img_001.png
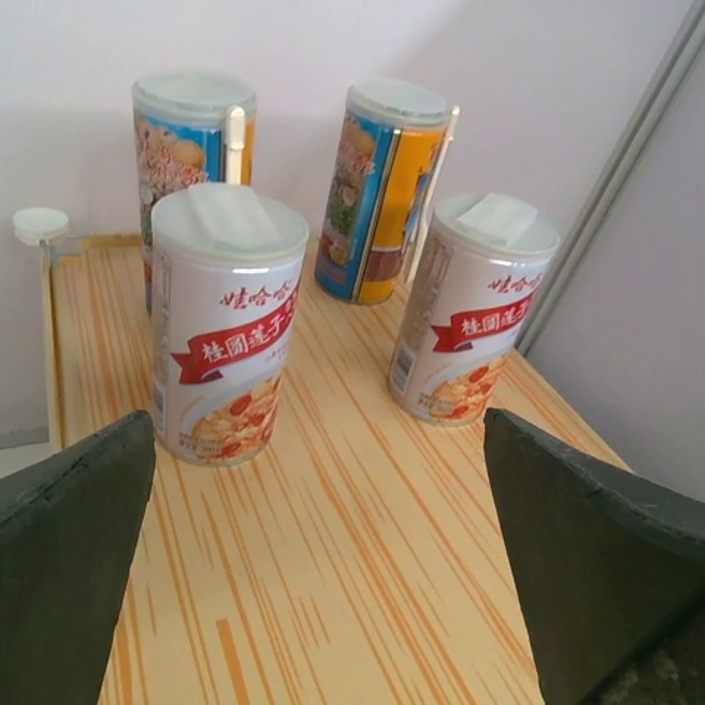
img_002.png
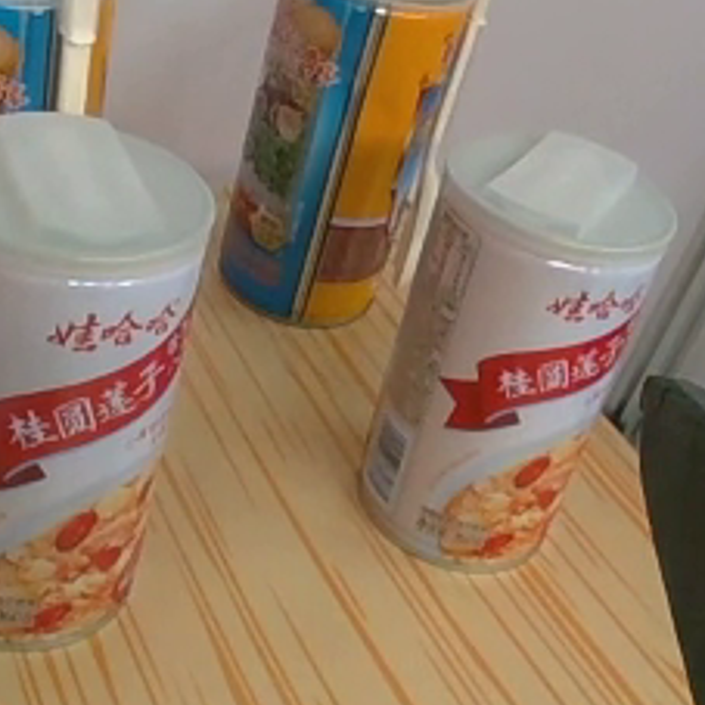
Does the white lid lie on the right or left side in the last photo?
left
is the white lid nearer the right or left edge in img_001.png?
left
